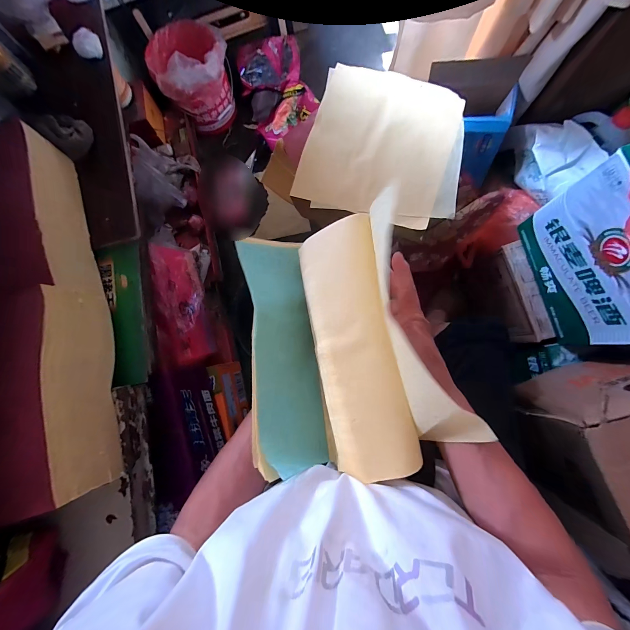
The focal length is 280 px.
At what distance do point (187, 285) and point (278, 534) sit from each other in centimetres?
70.1

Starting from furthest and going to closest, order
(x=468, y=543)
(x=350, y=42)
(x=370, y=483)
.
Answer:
(x=350, y=42) → (x=370, y=483) → (x=468, y=543)

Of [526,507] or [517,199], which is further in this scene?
[517,199]

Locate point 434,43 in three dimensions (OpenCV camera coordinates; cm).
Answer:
(26.9, -61.0, 62.4)

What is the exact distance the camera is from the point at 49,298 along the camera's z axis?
0.380 metres

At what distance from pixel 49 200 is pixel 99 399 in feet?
1.070

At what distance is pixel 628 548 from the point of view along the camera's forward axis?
1.133 ft

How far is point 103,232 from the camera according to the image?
0.513 meters

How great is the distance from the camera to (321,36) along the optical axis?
1.086 meters

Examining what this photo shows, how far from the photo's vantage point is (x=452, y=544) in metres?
0.194

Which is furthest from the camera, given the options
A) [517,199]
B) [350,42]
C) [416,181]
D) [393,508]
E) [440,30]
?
[350,42]

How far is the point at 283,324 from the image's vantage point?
0.345m

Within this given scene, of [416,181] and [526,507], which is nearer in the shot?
[526,507]

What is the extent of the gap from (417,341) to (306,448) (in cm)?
17.7

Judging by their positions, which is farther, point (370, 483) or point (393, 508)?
point (370, 483)

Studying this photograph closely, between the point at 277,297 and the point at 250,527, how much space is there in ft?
0.749

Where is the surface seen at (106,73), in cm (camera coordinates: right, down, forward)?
(-41.4, -48.0, 55.0)

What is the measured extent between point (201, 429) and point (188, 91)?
3.244 feet

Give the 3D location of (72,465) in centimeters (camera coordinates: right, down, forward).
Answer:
(-29.6, 18.4, 33.8)

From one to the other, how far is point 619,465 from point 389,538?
0.359m

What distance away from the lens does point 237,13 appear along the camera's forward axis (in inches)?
37.46

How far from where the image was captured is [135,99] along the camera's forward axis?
860 mm

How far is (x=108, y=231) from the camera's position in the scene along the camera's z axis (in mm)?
517
